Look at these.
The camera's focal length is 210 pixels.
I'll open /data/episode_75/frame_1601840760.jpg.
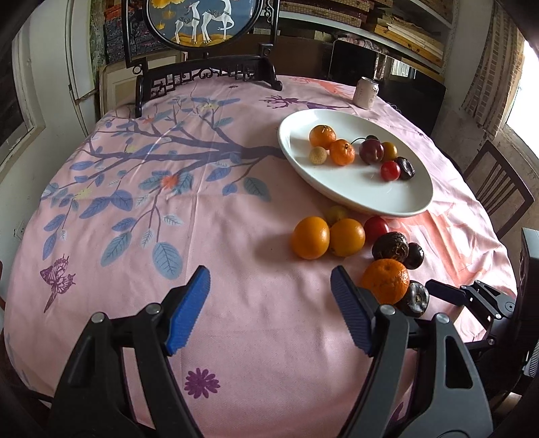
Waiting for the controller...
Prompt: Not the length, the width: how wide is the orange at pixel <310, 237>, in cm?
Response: Around 3.4cm.

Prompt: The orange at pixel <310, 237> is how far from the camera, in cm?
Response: Around 17.1cm.

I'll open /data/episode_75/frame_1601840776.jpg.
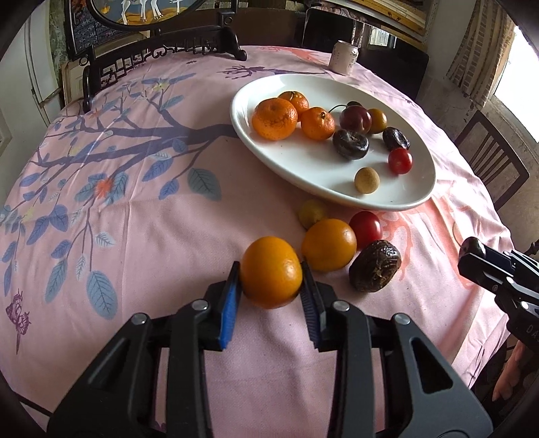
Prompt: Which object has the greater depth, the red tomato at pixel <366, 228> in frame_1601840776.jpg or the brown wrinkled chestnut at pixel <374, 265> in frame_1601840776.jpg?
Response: The red tomato.

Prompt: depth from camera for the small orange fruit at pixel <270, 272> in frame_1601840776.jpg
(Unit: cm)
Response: Around 9.5cm.

